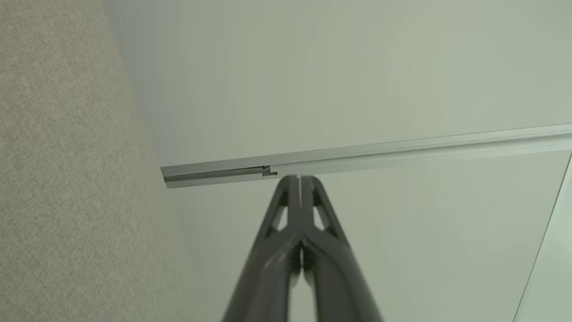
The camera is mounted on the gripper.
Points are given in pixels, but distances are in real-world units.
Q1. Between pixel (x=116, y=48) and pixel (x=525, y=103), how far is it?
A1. around 77.6 cm

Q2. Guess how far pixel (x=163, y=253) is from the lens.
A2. around 41.5 cm

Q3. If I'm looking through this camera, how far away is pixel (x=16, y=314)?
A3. around 19.2 cm

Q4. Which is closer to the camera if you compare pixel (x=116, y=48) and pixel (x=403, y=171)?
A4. pixel (x=116, y=48)

